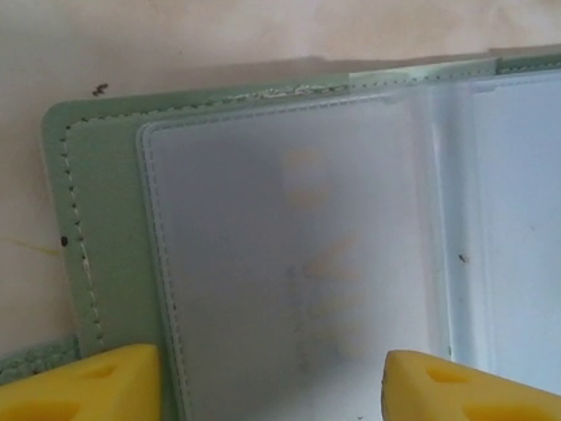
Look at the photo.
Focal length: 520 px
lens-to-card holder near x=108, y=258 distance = 8.9 cm.
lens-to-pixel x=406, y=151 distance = 10.7 cm.
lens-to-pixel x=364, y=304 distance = 10.7 cm.
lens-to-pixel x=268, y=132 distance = 9.5 cm.
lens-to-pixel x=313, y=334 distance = 10.4 cm.
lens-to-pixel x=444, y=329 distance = 11.6 cm.
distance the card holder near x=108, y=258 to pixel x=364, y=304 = 5.2 cm.
